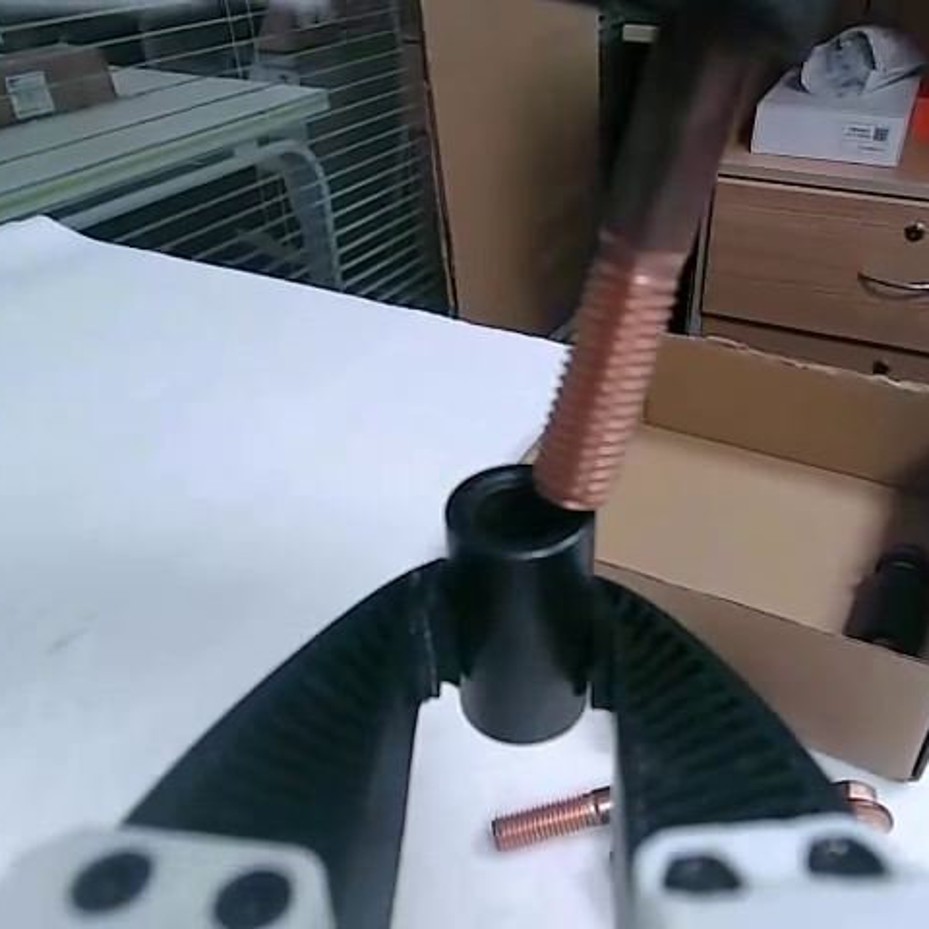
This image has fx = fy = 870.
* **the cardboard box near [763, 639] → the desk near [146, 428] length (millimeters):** 311
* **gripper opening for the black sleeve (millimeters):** 19
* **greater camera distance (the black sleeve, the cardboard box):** cardboard box
